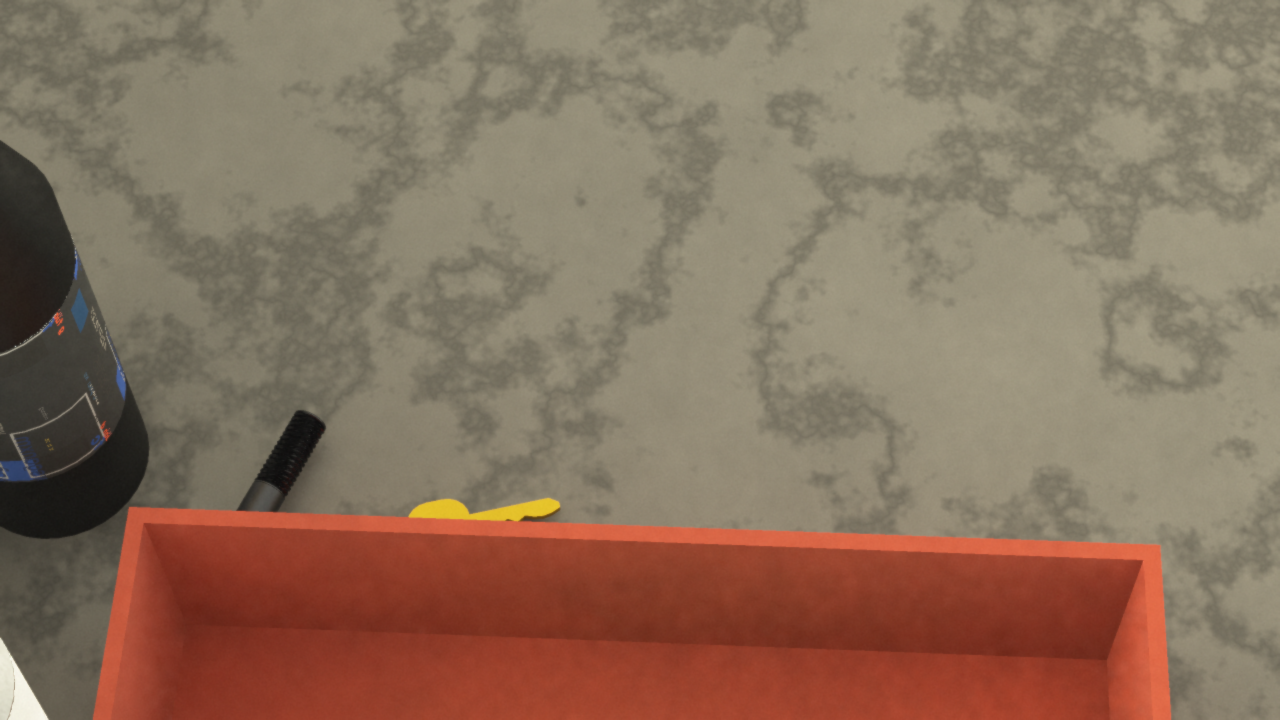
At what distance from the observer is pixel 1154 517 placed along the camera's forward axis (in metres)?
0.80

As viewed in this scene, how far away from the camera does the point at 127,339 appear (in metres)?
0.84

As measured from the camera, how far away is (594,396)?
32.66 inches

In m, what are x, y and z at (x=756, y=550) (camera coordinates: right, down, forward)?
(0.034, 0.055, 0.720)

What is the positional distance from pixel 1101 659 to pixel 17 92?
17.03 inches

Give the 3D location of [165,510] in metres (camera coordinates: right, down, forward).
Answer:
(-0.139, 0.044, 0.726)

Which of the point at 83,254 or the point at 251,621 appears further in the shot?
the point at 83,254

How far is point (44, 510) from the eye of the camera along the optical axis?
0.79m

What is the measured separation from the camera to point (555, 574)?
741 mm

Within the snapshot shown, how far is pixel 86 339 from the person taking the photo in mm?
739

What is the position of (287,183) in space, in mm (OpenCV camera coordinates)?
(-124, -62, 875)

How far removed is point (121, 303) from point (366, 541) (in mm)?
173

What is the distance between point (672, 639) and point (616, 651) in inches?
0.71

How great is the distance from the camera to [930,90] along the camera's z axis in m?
0.89

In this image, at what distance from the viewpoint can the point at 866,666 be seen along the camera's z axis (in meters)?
0.78

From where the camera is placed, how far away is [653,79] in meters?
0.90

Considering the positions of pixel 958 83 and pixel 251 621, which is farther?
pixel 958 83

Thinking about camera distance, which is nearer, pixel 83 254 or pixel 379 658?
pixel 379 658

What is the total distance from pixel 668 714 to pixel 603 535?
0.08 meters

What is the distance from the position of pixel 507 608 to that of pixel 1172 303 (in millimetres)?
255

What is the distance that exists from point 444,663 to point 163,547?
0.10 metres
